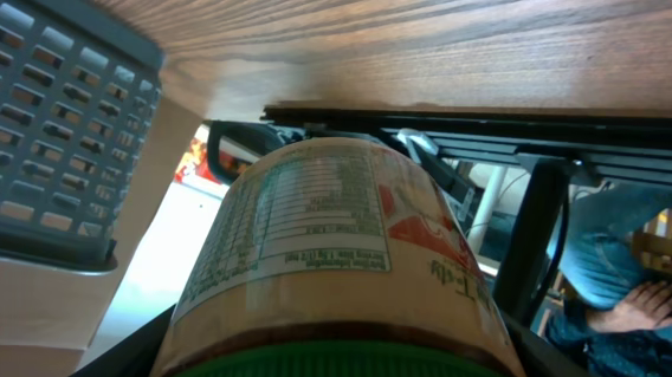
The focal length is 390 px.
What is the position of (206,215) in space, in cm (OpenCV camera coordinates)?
(-87.0, 18.2, 258.4)

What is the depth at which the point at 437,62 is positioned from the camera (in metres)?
0.243

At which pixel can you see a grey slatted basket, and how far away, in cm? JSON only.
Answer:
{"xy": [45, 109], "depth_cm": 39.5}

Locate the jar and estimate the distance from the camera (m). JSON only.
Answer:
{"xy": [341, 251], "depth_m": 0.067}

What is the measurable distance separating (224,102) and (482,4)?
520 millimetres

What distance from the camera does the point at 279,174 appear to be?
0.286ft

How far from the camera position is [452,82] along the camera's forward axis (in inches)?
10.28

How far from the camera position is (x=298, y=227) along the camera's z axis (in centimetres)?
7.2

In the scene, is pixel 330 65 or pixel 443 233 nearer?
pixel 443 233

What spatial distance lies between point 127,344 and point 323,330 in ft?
0.128

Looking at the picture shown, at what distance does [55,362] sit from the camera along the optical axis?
853mm

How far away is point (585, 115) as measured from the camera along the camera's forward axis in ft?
0.763

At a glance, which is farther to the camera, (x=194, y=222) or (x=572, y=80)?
(x=194, y=222)

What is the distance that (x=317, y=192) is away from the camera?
3.10 inches

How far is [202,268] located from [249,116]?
1.979ft

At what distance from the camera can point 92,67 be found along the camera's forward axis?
416 mm

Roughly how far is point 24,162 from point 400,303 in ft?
1.536

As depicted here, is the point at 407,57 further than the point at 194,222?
No

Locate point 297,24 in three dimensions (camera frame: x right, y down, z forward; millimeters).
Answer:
(-27, -117, 268)
